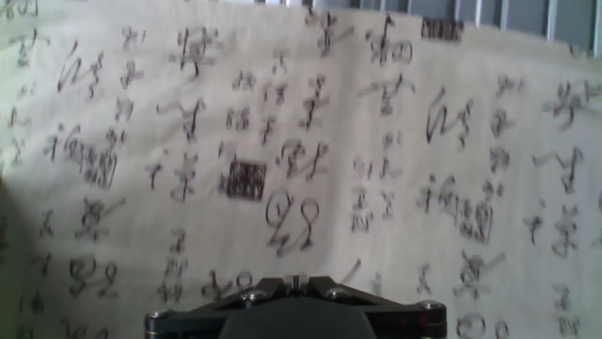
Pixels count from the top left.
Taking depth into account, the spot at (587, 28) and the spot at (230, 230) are 0.335 metres apart.
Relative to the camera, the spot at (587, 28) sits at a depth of 0.349 metres.
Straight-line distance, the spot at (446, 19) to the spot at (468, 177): 0.132 metres.
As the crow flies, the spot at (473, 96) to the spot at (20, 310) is 0.406 metres.
